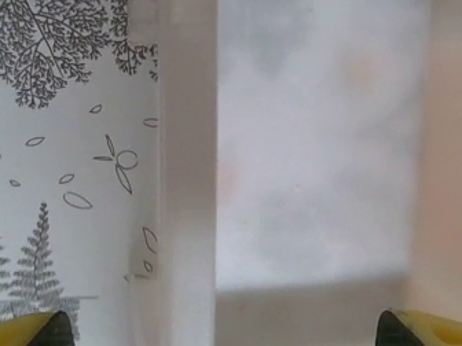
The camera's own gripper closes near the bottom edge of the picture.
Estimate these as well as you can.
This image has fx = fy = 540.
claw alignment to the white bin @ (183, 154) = Left: 8 millimetres and up: 25 millimetres
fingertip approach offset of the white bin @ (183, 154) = 21 millimetres
